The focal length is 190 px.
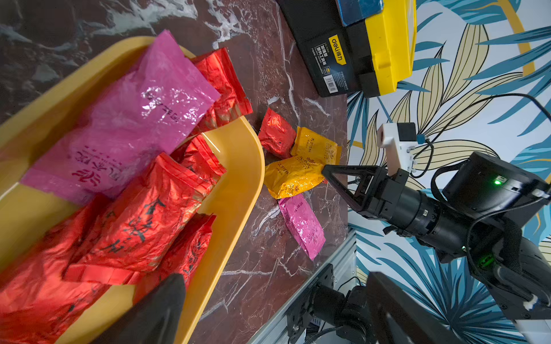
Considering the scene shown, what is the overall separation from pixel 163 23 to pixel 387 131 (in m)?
0.32

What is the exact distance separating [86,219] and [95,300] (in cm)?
5.8

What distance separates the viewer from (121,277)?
0.15 meters

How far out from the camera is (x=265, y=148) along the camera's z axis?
31.2cm

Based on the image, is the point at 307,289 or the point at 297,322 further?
the point at 307,289

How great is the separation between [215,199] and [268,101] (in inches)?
7.12

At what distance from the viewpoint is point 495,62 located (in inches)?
17.46

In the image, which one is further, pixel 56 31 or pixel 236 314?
pixel 236 314

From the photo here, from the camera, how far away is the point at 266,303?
337mm

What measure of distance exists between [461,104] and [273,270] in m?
0.59

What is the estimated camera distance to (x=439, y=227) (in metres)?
0.25

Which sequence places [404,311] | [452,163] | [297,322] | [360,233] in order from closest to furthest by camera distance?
[404,311], [297,322], [452,163], [360,233]

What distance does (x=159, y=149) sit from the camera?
15.5cm

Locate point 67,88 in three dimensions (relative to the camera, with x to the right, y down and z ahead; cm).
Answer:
(-11.4, -4.3, 10.5)

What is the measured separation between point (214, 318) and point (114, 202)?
20.4cm

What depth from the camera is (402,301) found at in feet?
0.24

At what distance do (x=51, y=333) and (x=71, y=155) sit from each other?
11.5cm

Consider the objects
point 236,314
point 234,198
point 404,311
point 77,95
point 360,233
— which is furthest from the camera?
point 360,233

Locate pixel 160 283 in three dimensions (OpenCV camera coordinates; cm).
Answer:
(-4.9, 4.5, 8.2)

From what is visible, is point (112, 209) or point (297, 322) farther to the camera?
point (297, 322)

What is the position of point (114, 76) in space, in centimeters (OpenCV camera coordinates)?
(-11.0, -6.1, 13.1)

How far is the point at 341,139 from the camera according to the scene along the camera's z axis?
1.898 feet

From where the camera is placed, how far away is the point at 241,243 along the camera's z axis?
0.951 ft
